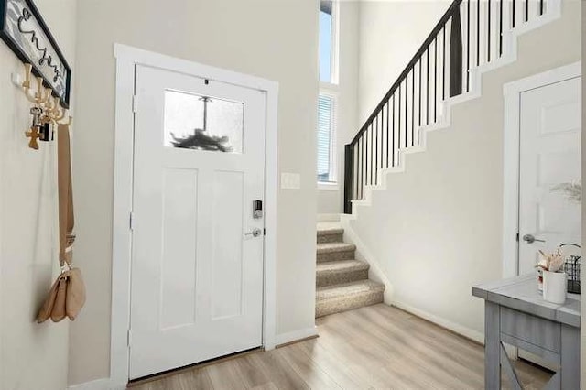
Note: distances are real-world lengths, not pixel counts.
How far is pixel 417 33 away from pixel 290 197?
363 cm

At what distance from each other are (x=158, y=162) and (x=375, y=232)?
2629mm

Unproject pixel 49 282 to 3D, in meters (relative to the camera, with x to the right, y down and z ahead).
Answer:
(-1.08, 0.39, 1.34)

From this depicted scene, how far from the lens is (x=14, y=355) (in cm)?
98

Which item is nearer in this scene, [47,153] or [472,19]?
[47,153]

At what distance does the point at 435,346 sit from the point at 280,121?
2273mm

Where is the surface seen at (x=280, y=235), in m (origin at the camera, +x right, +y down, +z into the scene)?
(-0.10, 0.34, 2.54)

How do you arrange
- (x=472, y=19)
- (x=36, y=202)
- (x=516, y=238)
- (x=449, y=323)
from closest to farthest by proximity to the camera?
(x=36, y=202) < (x=516, y=238) < (x=449, y=323) < (x=472, y=19)

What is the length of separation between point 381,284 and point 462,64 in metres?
2.56

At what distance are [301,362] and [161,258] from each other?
1.28 metres

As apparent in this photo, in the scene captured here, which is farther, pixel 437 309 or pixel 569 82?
pixel 437 309

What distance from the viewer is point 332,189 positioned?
5215mm

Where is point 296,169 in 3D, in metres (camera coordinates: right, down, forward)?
(0.03, -0.22, 2.62)

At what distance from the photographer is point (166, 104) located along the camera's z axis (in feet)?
6.84

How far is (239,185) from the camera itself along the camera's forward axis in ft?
7.69

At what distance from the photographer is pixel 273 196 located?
248 centimetres

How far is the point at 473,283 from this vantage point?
8.64 feet

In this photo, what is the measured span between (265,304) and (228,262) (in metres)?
0.49

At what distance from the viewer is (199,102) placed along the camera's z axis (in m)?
2.21

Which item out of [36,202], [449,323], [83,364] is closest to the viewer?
[36,202]

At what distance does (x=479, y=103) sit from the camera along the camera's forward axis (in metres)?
2.60

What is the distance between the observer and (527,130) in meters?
2.28

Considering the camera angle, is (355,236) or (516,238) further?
(355,236)
